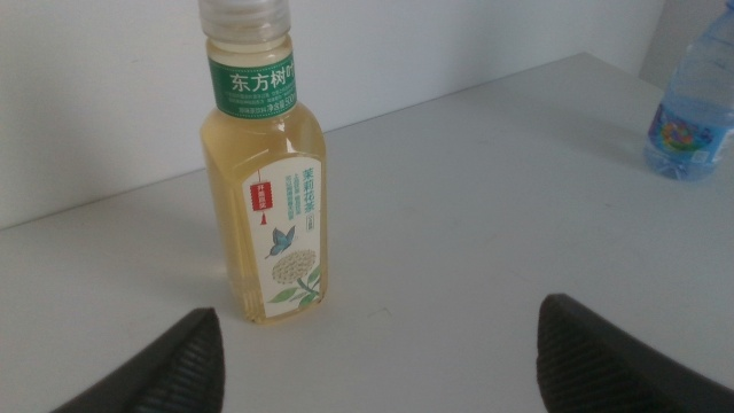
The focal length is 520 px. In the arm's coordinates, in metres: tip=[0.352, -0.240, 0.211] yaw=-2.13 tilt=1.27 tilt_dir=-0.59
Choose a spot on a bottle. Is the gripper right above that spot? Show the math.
Bottle: at (270, 195)
Going straight down, the gripper lands: below the picture
Error right in the picture ≈ -0.049 m
Error up in the picture ≈ 0.146 m
Picture right, in the arm's axes = (cos(yaw), sin(yaw)) = (cos(-2.13), sin(-2.13)) = (-0.531, -0.848)
Picture up, in the arm's axes = (-sin(yaw), cos(yaw)) = (0.848, -0.531)
Move = error right × picture right + error up × picture up = -0.049 × (-0.531, -0.848) + 0.146 × (0.848, -0.531) = (0.150, -0.036) m
Goal = tip + move = (0.352, -0.240) + (0.150, -0.036) = (0.502, -0.276) m
Length of the move = √(0.150² + (-0.036)²) = 0.154 m
Lined up (within 0.02 m)? 0.154 ≥ 0.02, so no
